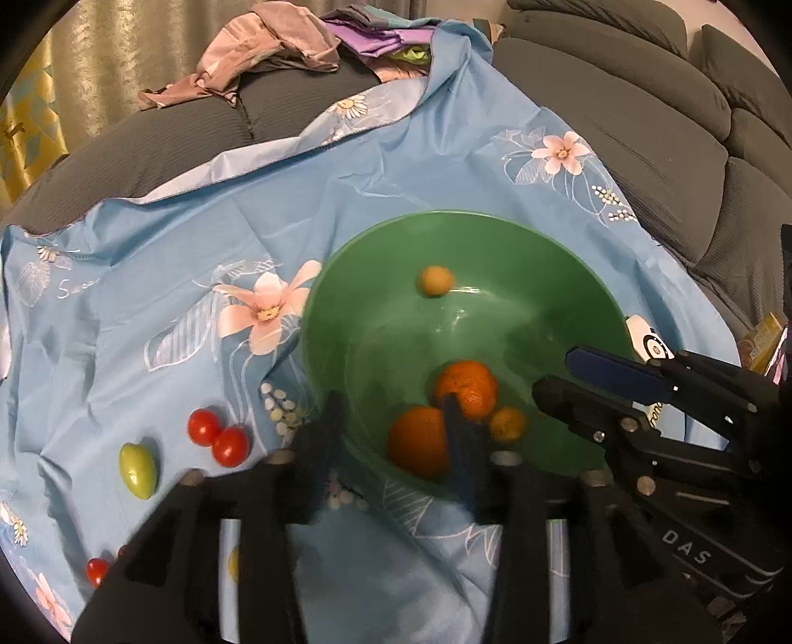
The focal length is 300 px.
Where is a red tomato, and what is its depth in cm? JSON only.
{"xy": [204, 428], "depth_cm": 17.1}
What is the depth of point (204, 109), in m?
0.33
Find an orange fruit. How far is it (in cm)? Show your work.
Position in the image: (466, 379)
Edge pixels: (440, 375), (496, 400)
Size in pixels = √((496 − 440)² + (400 − 375)²) = 61 px
Physical size ≈ 4.0 cm
Distance from the camera = focal length × physical size ÷ size in pixels = 300 × 4.0 ÷ 61 = 19.7 cm
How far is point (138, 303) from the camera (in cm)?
25.6
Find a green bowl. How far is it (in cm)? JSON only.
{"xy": [377, 341], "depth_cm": 23.0}
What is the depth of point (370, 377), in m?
0.21
